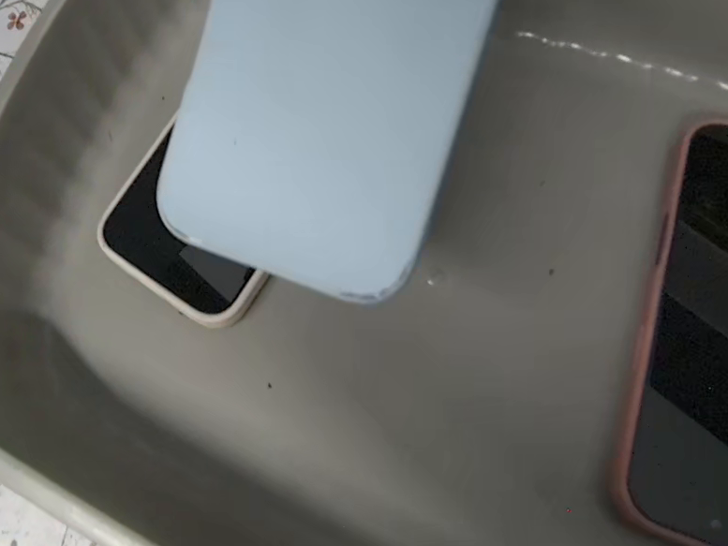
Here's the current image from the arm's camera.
Tell me which of the spot at [137, 460] and the spot at [117, 103] is more distant from the lens.
1: the spot at [137, 460] 2: the spot at [117, 103]
2
How far off is the spot at [608, 514] from the spot at [137, 460]?
1: 0.045 m 2: 0.331 m 3: 0.171 m 4: 0.088 m
3
Camera-to-spot at [366, 333] range?
1: 0.392 m 2: 0.260 m
2
Compared with the spot at [608, 514], is the spot at [264, 97] closer to the camera?
1: No 2: Yes
2
How far into the scene is the spot at [102, 205], counting from the camera?
1: 0.144 m 2: 0.271 m 3: 0.510 m
2
In the actual world, the spot at [117, 103] is how far from the spot at [264, 97]?
1: 0.108 m 2: 0.224 m 3: 0.324 m 4: 0.155 m
4
What is the distance between the spot at [102, 205] and the spot at [583, 255], measured point to point?
1: 0.205 m 2: 0.324 m 3: 0.082 m 4: 0.130 m
1
